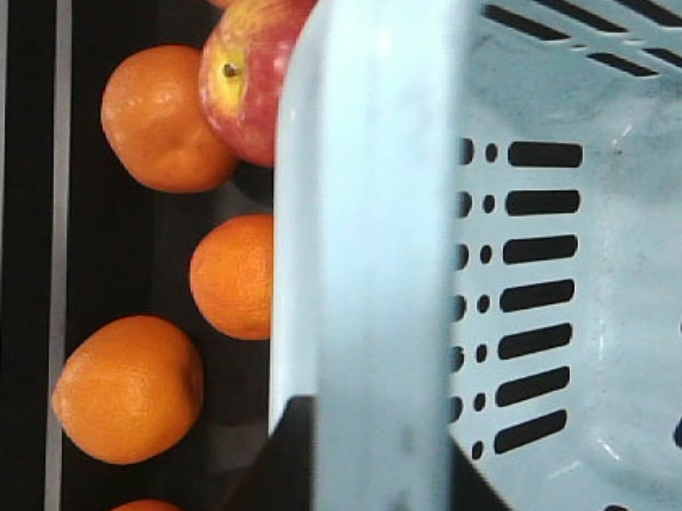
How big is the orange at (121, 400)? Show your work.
Actual span ≈ 9.4 cm
Endpoints: (77, 445), (187, 336)
Span in the image = sqrt((187 - 77)^2 + (445 - 336)^2) = 155 px
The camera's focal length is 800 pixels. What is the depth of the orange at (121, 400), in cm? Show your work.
Distance = focal length * actual span / span in the image = 800 * 9.4 / 155 = 48.5 cm
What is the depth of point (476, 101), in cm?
24.5
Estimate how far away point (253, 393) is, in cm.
51.8
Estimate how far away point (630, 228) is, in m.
0.299
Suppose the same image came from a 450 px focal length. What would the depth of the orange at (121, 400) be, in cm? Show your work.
Distance = focal length * actual span / span in the image = 450 * 9.4 / 155 = 27.3 cm
